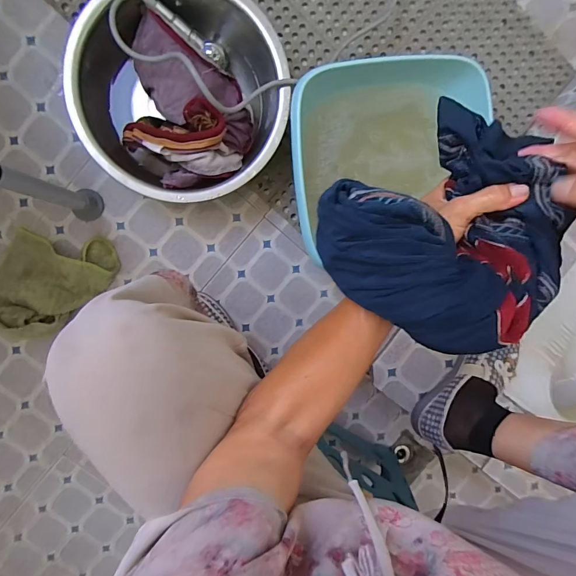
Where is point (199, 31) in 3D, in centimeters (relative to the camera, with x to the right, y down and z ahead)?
(-15.3, -44.0, 58.9)

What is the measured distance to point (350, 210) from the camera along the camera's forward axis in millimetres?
285

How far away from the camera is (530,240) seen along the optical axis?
34.3cm

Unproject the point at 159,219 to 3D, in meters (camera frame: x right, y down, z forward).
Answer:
(-0.239, -0.129, 0.639)

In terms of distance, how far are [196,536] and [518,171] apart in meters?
0.384

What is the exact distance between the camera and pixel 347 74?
575 millimetres

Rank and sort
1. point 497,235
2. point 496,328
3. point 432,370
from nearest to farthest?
point 496,328, point 497,235, point 432,370

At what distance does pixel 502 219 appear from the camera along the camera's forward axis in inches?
13.75

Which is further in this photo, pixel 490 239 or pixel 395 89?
pixel 395 89

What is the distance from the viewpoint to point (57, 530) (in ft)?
2.319

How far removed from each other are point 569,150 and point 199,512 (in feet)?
1.401

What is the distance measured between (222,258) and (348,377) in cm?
40.5

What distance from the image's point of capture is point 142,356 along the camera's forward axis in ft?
0.786

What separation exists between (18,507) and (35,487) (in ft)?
0.191

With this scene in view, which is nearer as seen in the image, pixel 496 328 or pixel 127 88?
pixel 496 328

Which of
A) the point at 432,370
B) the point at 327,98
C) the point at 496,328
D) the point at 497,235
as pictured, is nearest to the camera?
the point at 496,328

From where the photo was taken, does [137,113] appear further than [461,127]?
Yes

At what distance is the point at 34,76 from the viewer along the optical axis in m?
0.581

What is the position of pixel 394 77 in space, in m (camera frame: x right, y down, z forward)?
(0.172, -0.347, 0.587)

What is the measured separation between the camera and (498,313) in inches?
11.99

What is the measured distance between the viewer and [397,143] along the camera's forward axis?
24.18 inches

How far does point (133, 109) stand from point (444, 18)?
0.590 meters

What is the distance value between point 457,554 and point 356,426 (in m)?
0.532
